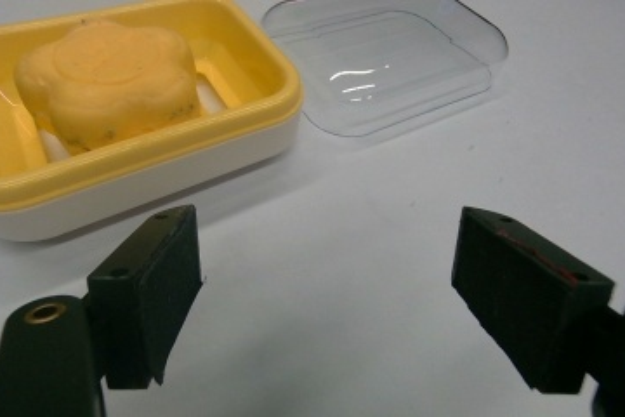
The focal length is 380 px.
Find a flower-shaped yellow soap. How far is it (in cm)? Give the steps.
Position in the image: (105, 82)
Endpoints: (24, 105), (190, 53)
Size in pixels = sqrt((190 - 24)^2 + (105 - 53)^2) = 174 px
Real size ≈ 6.2 cm
Depth = focal length * real size / size in pixels = 380 * 6.2 / 174 = 13.5 cm
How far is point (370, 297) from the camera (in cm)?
14.1
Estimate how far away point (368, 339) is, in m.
0.132
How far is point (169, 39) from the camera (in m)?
0.146
